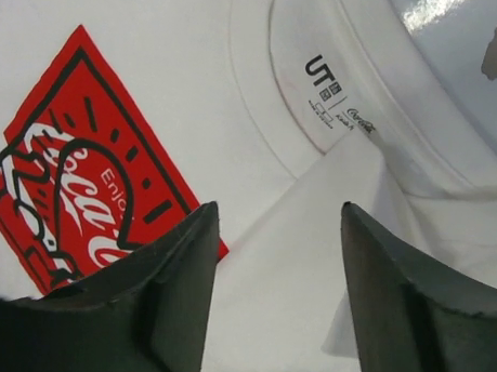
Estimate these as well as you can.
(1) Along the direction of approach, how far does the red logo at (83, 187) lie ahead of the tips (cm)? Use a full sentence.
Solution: Looking down the gripper's axis, the fingertips are behind the red logo at (83, 187) by 11.4 centimetres.
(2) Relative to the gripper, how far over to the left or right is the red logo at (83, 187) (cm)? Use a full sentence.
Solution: With respect to the gripper tips, the lateral displacement of the red logo at (83, 187) is 15.5 centimetres to the left.
